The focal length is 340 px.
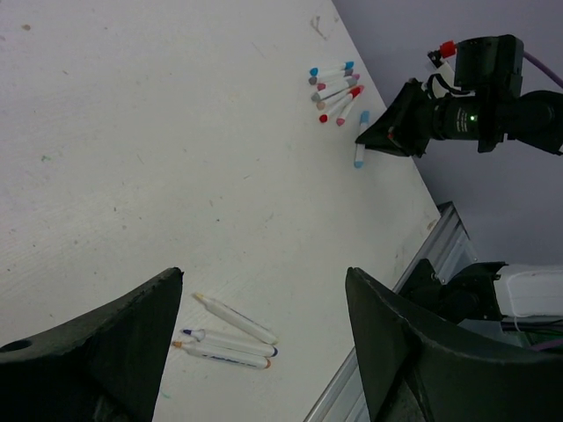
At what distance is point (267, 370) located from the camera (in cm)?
38.0

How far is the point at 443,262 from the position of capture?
672mm

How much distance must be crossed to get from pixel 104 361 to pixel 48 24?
1.208 ft

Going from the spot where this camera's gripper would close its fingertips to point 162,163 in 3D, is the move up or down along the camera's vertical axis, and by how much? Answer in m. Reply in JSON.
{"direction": "up", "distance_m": 0.078}

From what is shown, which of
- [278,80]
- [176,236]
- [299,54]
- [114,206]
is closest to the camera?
[114,206]

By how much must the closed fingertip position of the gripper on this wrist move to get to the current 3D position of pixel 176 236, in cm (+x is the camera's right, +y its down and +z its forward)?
(-10.5, -0.2, 20.3)

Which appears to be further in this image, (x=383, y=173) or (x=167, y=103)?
(x=383, y=173)

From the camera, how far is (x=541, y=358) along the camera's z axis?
4.0cm

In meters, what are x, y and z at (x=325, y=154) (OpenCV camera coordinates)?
(0.060, -0.092, 0.532)

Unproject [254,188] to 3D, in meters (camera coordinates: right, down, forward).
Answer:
(-0.040, -0.031, 0.429)

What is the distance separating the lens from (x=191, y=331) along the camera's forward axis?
1.097 feet

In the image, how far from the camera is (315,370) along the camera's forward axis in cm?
42.2

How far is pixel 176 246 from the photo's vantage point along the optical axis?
1.143ft

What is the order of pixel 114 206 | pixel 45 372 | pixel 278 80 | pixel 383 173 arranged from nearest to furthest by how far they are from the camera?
1. pixel 45 372
2. pixel 114 206
3. pixel 278 80
4. pixel 383 173

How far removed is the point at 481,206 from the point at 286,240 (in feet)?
1.614

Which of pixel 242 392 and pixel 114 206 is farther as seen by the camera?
pixel 242 392

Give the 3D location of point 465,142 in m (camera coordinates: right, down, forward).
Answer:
(0.354, -0.140, 0.674)

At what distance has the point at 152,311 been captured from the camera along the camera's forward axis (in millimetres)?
112

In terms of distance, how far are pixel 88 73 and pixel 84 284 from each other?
8.02 inches

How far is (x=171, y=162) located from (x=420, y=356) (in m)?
0.343

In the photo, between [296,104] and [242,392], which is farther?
[296,104]

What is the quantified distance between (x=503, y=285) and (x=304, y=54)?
1.480ft

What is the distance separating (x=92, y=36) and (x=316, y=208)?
329 millimetres

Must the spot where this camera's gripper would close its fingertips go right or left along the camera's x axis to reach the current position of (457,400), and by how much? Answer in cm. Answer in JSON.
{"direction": "right", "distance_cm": 3.7}

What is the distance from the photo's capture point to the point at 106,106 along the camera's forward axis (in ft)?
1.103

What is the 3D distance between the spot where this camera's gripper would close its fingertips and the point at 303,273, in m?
0.305

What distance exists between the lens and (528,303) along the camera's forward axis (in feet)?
1.402
